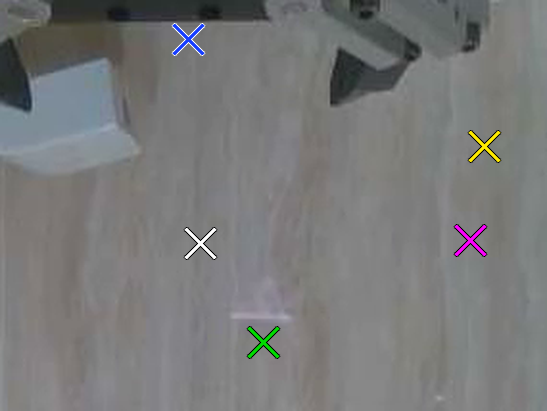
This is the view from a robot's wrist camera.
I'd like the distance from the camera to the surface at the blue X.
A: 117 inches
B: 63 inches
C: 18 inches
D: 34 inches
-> C
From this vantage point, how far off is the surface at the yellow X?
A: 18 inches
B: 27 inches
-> A
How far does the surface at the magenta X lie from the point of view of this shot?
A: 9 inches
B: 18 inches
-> B
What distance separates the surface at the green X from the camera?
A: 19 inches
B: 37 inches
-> A
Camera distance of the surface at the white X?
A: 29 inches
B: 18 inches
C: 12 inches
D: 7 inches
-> B
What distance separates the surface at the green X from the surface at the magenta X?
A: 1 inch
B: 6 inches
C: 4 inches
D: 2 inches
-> B
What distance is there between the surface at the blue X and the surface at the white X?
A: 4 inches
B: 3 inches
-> A
